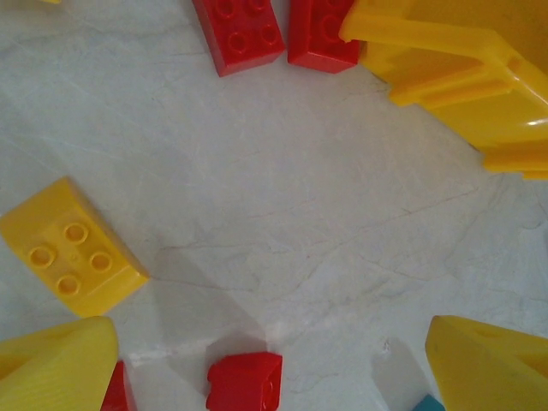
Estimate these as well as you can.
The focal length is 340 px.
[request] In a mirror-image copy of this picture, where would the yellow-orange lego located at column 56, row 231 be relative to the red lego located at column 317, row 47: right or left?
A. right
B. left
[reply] A. right
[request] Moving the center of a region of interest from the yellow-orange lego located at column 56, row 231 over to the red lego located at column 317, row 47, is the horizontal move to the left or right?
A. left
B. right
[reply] B. right
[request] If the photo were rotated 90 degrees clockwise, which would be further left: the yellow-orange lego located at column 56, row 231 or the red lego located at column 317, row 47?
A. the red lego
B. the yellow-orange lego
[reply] B. the yellow-orange lego
